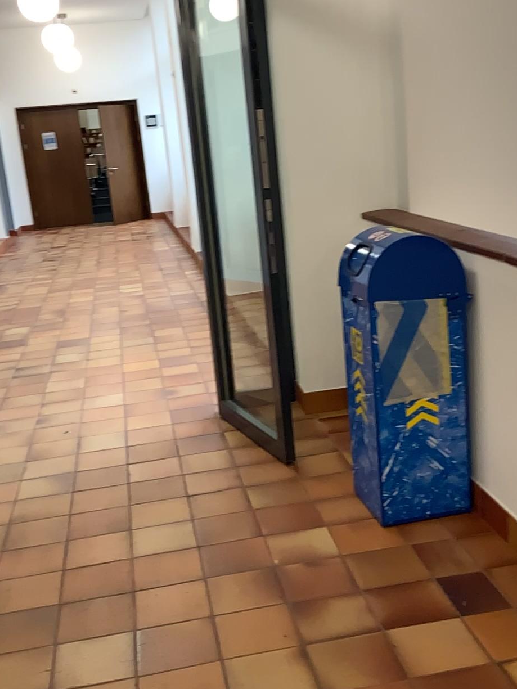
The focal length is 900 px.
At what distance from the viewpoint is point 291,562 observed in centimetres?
317

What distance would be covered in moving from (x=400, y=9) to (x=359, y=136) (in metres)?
0.62

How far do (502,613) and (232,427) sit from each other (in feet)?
6.83

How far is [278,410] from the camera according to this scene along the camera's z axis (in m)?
4.57

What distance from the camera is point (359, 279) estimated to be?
328cm

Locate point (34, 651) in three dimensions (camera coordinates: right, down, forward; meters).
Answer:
(-0.69, 0.94, 2.76)

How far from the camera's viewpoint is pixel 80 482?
4.08 meters

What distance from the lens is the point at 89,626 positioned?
287cm

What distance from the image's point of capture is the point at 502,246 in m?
3.04

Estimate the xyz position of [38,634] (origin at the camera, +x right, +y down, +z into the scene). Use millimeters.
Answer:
(-697, 918, 2852)

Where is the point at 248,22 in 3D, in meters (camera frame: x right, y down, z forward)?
(-0.04, -1.31, 3.69)

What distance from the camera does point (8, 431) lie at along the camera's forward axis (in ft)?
16.0

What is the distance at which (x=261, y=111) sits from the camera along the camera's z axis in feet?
12.4

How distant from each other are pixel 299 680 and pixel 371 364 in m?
1.25

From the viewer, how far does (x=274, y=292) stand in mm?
4011

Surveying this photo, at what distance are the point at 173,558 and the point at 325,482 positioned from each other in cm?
84
